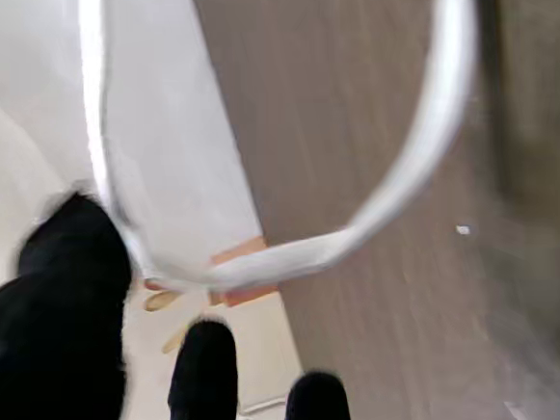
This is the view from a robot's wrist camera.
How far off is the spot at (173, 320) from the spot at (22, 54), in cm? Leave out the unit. 25.5
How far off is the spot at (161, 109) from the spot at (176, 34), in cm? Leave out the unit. 5.8
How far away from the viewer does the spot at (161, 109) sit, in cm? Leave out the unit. 41.4
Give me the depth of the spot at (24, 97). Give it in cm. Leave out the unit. 36.9
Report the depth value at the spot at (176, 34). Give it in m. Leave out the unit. 0.398
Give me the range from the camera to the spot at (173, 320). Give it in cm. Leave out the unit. 46.1
